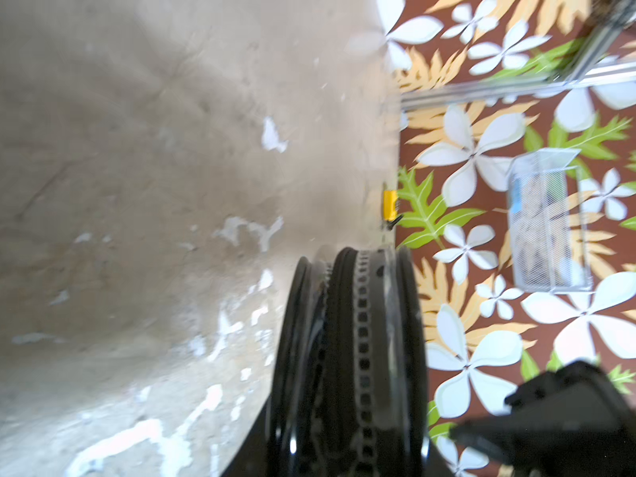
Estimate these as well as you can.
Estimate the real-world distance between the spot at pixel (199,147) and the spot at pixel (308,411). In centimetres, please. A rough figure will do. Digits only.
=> 13
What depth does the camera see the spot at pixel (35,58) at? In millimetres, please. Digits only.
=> 89
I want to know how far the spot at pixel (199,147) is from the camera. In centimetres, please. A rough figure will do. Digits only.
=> 14
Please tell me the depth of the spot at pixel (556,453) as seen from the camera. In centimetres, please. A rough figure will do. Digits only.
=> 13
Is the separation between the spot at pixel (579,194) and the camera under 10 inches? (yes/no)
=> no
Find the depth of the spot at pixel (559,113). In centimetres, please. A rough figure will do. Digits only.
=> 60
